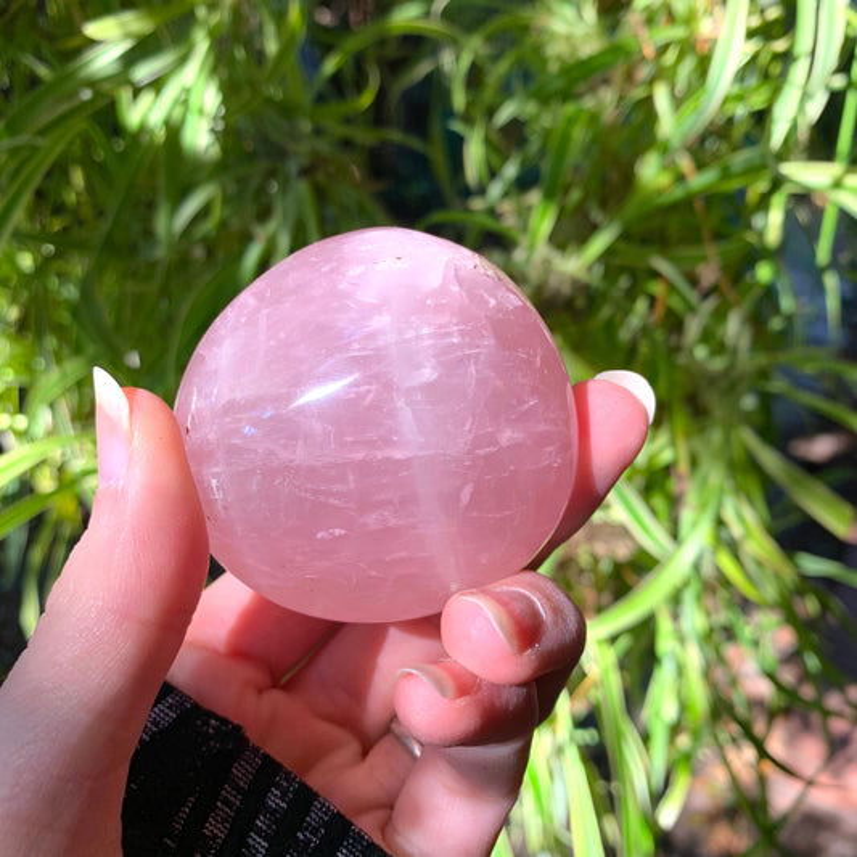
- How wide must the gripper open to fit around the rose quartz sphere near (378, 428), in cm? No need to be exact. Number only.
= 6
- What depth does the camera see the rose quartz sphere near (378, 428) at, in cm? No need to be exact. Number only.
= 20
